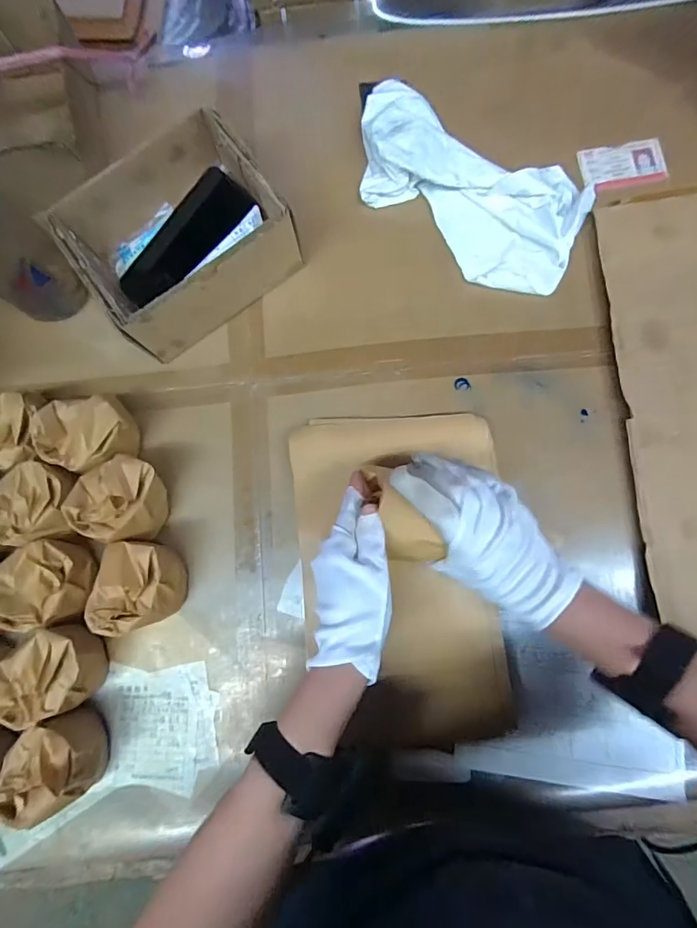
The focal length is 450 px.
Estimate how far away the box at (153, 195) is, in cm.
47.2
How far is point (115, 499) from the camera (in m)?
0.416
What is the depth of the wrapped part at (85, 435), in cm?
46.7
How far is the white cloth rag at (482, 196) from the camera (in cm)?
48.7
